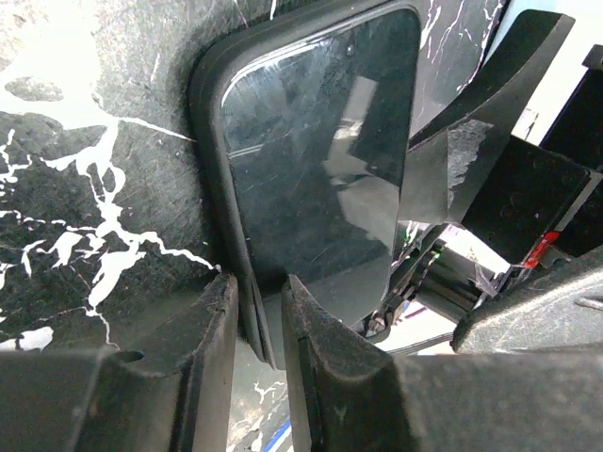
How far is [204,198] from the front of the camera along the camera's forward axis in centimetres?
11.8

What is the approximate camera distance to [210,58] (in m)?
0.092

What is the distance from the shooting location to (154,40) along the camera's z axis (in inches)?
3.25

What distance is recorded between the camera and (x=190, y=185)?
4.38 inches

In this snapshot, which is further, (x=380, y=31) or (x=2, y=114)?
(x=380, y=31)

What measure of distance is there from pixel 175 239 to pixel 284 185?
3.5 centimetres

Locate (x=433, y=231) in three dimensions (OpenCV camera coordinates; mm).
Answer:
(128, 5, 412)

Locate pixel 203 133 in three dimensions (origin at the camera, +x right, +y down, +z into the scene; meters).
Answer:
(-0.024, -0.023, 0.099)

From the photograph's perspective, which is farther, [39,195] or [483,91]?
[483,91]

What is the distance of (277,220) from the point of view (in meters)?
0.124

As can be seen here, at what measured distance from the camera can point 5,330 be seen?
84 mm

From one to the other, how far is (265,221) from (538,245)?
133mm

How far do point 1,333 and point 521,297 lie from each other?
13.2cm

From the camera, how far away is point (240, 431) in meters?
0.243

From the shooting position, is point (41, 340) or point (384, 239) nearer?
point (41, 340)

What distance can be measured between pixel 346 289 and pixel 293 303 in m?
0.072

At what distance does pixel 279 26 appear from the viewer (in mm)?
96

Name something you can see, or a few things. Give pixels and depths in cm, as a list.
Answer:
- phone [324, 141]: 12.0 cm
